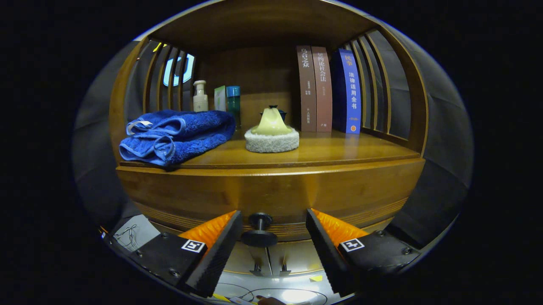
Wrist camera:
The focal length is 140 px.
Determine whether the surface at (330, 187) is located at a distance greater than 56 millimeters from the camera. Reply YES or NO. YES
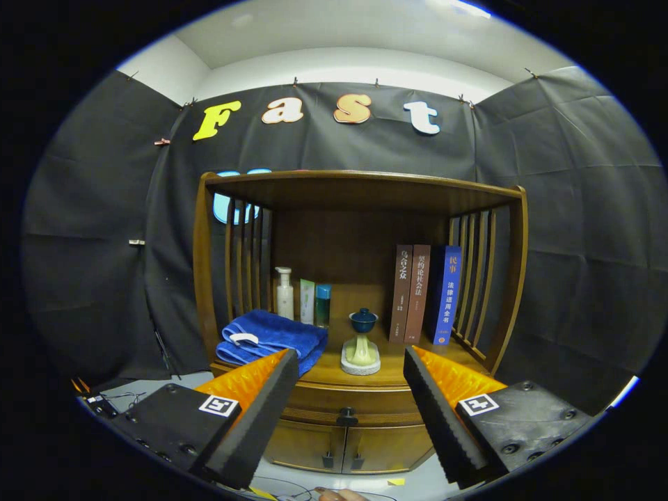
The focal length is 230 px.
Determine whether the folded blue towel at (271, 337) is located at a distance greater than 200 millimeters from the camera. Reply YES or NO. YES
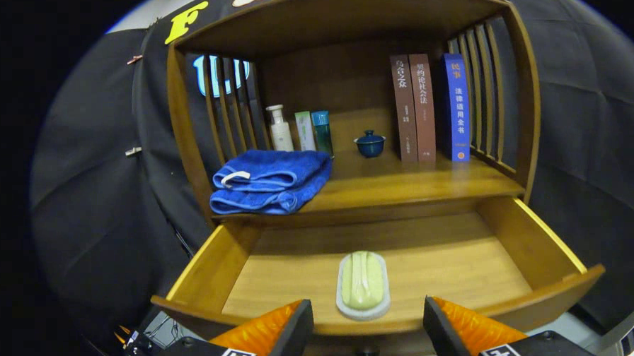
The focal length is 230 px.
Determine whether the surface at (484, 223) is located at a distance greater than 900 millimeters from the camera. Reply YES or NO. NO
